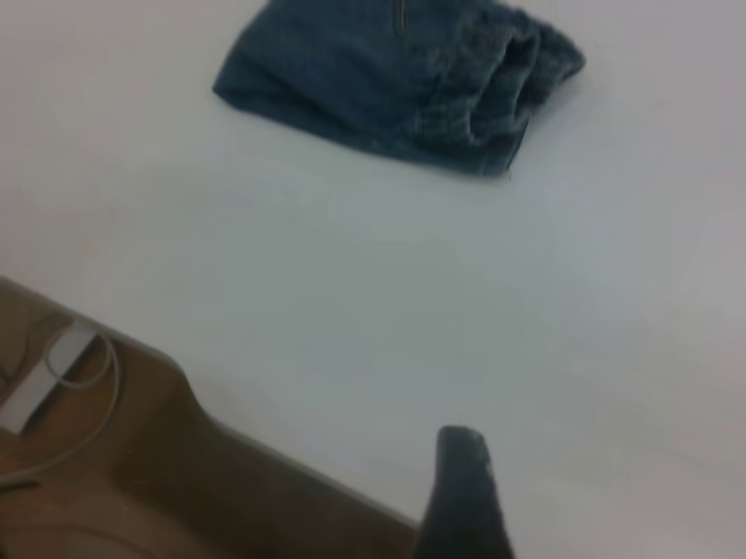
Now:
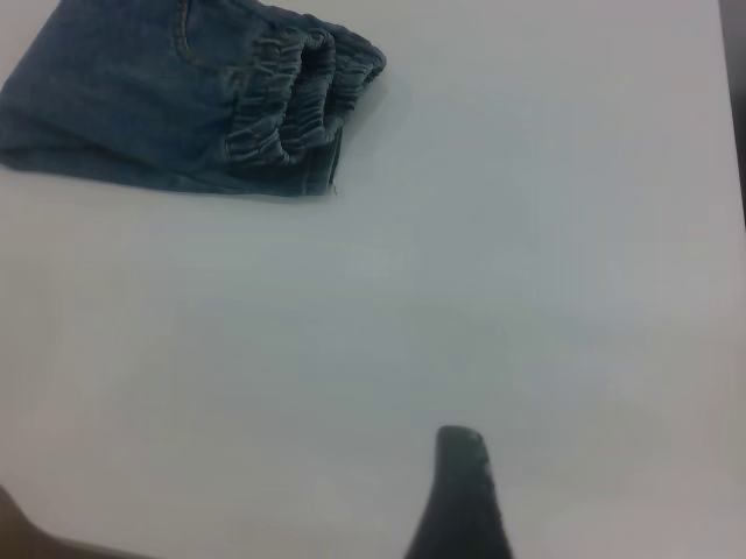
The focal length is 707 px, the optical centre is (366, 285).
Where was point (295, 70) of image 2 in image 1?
[498, 60]
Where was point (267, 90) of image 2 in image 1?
[468, 75]
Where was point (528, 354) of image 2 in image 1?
[666, 366]
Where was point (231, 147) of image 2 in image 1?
[424, 121]
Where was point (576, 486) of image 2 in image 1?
[685, 496]
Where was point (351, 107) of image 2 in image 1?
[542, 101]
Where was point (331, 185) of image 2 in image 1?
[507, 171]
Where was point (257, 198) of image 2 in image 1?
[436, 171]
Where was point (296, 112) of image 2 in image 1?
[490, 99]
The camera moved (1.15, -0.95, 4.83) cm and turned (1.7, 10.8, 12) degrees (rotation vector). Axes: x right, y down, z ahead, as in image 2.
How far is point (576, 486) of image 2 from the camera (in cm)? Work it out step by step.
In image 1: (685, 496)
Lens distortion: small
Corrected for the turn = (685, 496) rotated by (-1.7, -10.8, -12) degrees = (574, 450)
Disparity in y = 450 - 486 = -36 px
Pixels from centre = 450 - 285 = 165 px
Depth = (focal length × move down - pixels from centre × move ahead) / disparity = (707 × (-0.95) - 165 × 4.83) / (-36) = (-671.65 - 796.95) / (-36) = -1468.6 / (-36) = 40.8 cm
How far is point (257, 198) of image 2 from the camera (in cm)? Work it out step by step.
In image 1: (436, 171)
Lens distortion: small
Corrected for the turn = (436, 171) rotated by (-1.7, -10.8, -12) degrees = (280, 194)
Disparity in x = 280 - 257 = 23 px
Pixels from centre = 280 - 366 = -86 px
Depth = (focal length × move right - pixels from centre × move ahead) / disparity = (707 × 1.15 - (-86) × 4.83) / 23 = (813.05 - (-415.38)) / 23 = 1228.43 / 23 = 53.4 cm
